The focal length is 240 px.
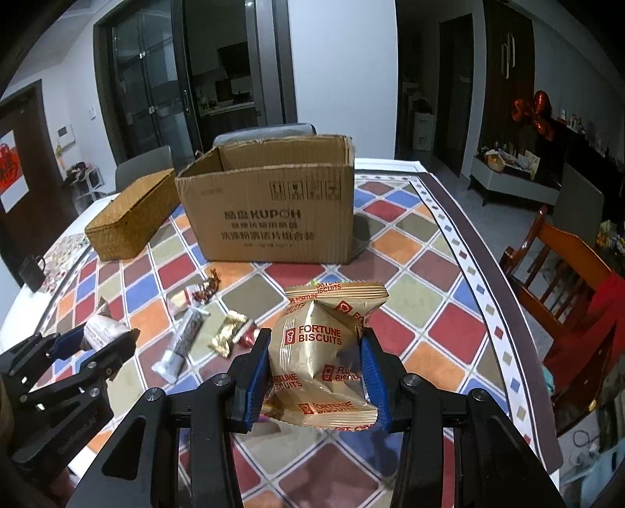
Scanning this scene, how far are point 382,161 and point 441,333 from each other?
22.54 inches

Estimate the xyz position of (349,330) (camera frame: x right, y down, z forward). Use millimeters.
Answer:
(14, 26, 98)

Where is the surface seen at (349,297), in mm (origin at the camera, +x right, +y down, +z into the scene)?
(14, 12, 101)

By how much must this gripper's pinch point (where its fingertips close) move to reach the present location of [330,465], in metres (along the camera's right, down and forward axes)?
(0.012, 0.139, 0.033)

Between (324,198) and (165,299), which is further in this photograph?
(165,299)

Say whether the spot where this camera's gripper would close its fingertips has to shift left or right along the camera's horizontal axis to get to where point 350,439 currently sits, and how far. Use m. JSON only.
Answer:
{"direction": "right", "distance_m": 0.031}

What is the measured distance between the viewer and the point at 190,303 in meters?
0.298

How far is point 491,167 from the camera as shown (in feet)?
5.217

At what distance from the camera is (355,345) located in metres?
0.098

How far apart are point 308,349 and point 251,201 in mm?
233

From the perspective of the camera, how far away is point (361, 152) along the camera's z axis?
135.4 cm

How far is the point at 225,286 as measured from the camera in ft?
1.077

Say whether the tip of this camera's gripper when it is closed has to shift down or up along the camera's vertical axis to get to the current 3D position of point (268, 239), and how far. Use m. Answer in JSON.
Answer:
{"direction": "up", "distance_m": 0.077}

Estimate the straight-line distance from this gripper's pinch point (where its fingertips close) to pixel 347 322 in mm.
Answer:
35

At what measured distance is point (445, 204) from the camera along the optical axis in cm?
46.0

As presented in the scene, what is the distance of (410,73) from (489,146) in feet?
6.392

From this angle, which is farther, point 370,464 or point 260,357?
point 370,464

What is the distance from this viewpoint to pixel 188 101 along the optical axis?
1160 mm

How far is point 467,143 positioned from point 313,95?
1930mm

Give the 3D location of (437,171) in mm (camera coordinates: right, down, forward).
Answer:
(1445, -1168, 2449)

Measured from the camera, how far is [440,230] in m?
0.396

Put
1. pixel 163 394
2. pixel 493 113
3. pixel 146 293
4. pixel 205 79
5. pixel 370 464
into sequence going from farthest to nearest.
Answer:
pixel 205 79 → pixel 493 113 → pixel 146 293 → pixel 370 464 → pixel 163 394

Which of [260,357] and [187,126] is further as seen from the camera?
[187,126]

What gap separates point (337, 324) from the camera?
0.316 feet

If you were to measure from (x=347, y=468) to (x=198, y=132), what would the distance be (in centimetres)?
184.6

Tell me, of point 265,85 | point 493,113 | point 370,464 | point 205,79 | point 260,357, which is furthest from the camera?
point 205,79

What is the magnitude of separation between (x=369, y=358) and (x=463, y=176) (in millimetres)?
2905
